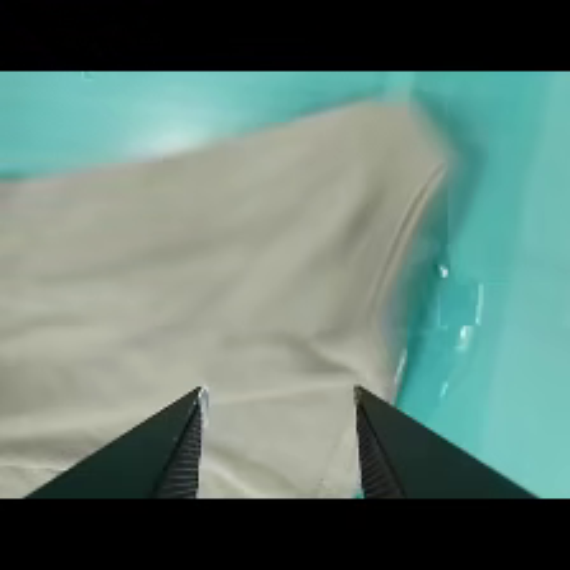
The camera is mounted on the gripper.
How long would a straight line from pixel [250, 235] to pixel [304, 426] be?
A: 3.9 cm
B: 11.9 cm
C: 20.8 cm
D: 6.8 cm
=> B: 11.9 cm
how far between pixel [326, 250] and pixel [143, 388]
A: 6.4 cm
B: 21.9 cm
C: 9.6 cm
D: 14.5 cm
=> D: 14.5 cm
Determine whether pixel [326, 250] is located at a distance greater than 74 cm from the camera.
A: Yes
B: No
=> B: No
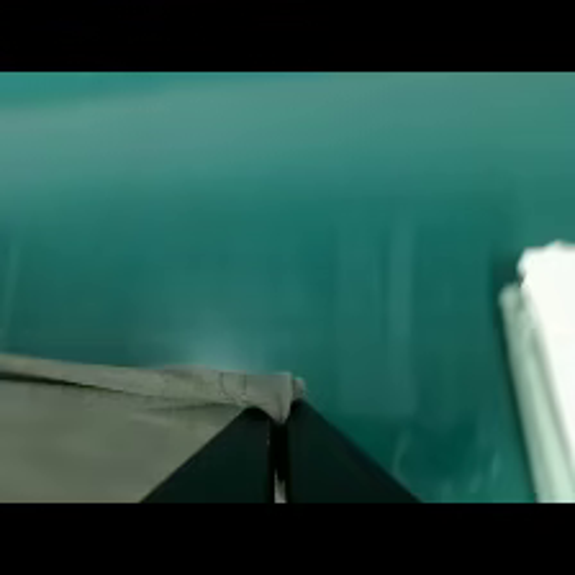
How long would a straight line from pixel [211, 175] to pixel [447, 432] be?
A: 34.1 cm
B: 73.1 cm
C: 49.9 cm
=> A: 34.1 cm
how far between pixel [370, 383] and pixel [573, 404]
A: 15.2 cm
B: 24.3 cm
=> A: 15.2 cm
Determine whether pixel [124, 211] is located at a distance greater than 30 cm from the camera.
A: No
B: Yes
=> B: Yes
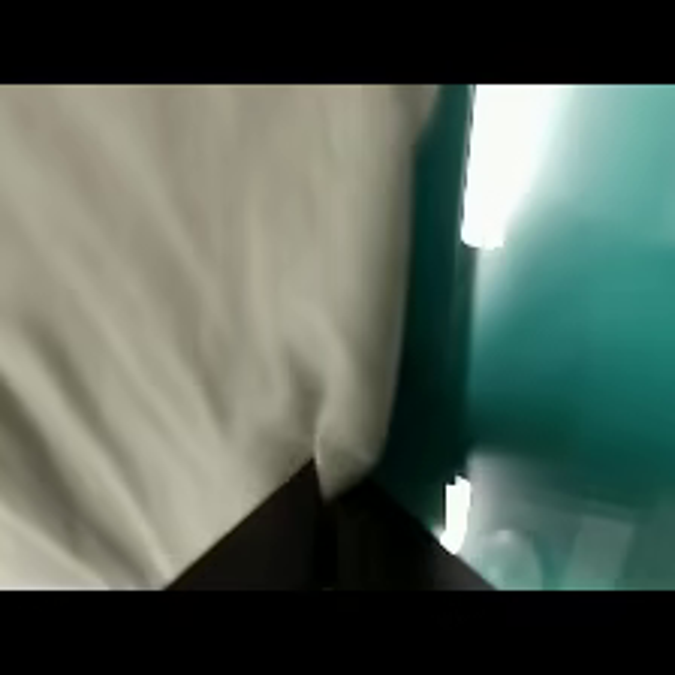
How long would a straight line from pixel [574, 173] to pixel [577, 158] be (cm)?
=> 0.2 cm.
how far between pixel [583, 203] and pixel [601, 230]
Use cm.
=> 0.5 cm.
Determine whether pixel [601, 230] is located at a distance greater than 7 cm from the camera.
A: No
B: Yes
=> B: Yes
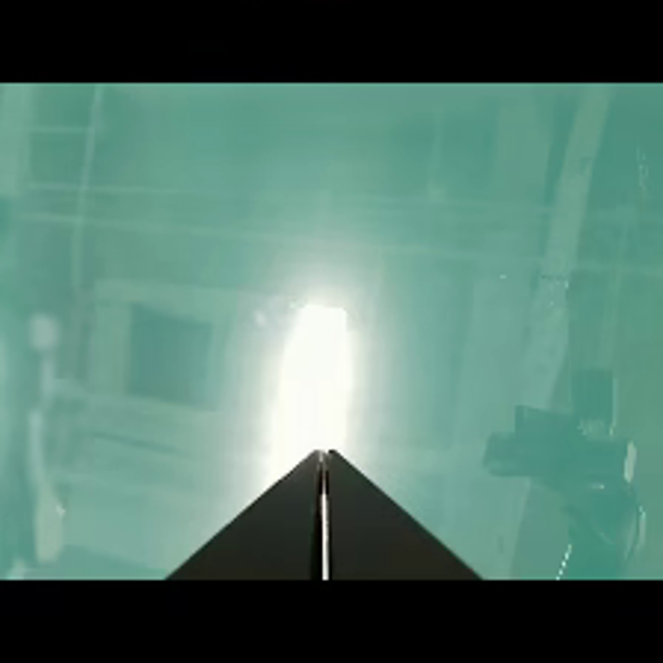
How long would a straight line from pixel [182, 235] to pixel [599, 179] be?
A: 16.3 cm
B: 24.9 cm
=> B: 24.9 cm
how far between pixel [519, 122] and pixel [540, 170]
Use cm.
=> 3.0 cm.
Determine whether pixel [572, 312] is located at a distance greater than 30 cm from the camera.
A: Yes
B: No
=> A: Yes
